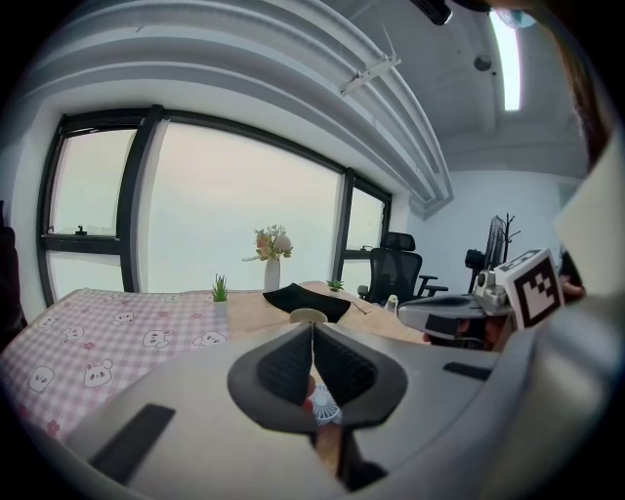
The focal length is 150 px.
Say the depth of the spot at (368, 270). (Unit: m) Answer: 1.86
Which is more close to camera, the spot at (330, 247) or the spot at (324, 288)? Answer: spot at (324, 288)
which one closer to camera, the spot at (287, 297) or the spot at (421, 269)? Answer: spot at (287, 297)
